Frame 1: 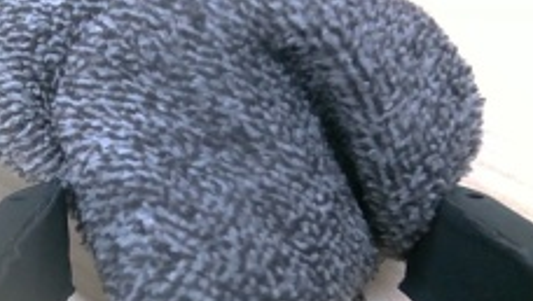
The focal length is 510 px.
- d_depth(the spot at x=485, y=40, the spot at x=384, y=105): 95 mm
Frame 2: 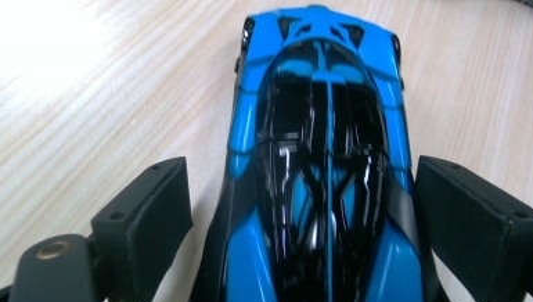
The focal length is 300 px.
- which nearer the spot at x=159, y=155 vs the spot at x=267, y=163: the spot at x=267, y=163
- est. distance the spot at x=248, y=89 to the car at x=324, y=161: 39 mm
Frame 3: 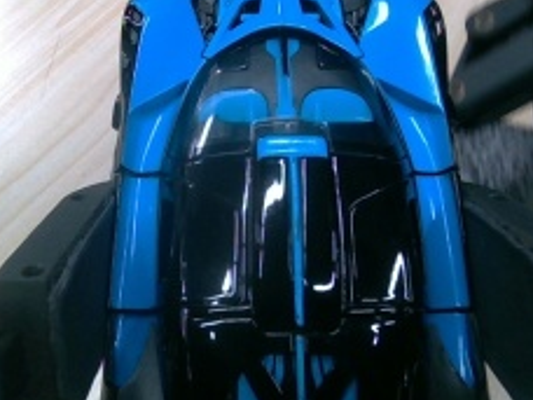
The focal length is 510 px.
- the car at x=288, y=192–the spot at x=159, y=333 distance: 29 mm
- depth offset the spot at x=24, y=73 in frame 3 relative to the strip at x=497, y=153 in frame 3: 119 mm
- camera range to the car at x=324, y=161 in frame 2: 89 mm
